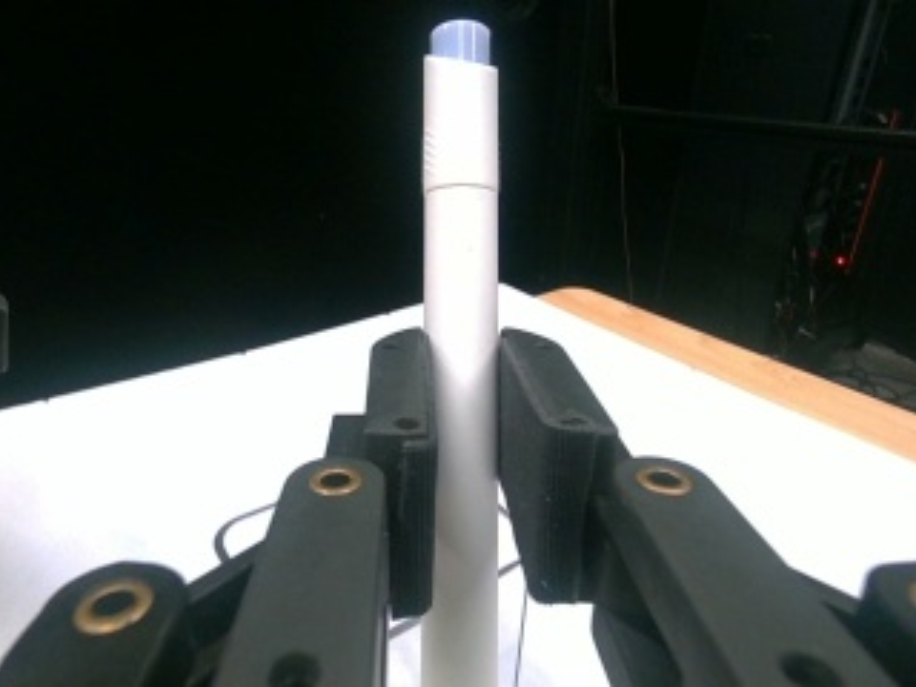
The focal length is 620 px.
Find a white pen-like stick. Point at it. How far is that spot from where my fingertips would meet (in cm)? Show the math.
Where the fingertips would meet: at (443, 379), depth ≈ 11.2 cm
White pen-like stick: at (459, 78), depth ≈ 10.8 cm
Ahead = object depth − fingertip depth = 10.8 − 11.2 = -0.4 cm
Right of the fingertips ≈ 0.3 cm
Down from the fingertips ≈ -5.3 cm
Distance = √(ahead² + right² + down²) = √((-0.4)² + 0.3² + (-5.3)²) = 5.3 cm
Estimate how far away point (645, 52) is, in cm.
131.5
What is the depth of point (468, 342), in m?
0.10
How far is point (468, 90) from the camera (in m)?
0.11
